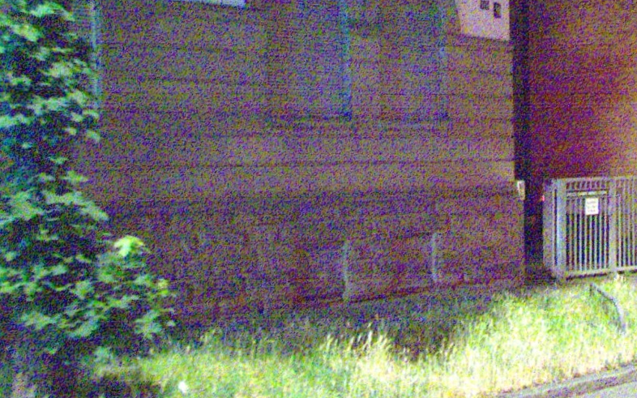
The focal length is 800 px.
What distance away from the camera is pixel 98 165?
782cm

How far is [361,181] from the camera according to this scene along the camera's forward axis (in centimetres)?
949

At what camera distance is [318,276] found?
30.4 ft

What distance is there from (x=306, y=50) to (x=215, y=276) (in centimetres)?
269

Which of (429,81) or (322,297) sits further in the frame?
(429,81)

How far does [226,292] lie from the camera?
27.8 ft

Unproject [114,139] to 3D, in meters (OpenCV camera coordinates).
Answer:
(-1.89, -0.55, 7.87)

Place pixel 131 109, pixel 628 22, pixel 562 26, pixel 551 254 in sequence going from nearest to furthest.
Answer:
pixel 131 109 < pixel 551 254 < pixel 628 22 < pixel 562 26

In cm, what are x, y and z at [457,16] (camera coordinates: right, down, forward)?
(182, -229, 1031)

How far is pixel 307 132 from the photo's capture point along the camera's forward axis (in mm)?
9077

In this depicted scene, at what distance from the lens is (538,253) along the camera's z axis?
571 inches

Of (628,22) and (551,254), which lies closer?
(551,254)

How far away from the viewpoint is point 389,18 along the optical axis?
986 cm

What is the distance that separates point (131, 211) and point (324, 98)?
2.66 metres

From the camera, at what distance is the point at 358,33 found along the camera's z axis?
941cm

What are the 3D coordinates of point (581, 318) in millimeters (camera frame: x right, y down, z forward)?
(2749, 1196, 8150)

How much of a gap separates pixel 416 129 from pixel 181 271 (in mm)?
3450

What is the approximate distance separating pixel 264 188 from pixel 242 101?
93 centimetres

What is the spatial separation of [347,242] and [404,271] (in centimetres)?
102

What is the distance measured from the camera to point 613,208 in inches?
486

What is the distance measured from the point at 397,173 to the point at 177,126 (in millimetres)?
2883

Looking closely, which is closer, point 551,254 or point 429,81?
point 429,81

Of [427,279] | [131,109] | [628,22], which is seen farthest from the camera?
[628,22]
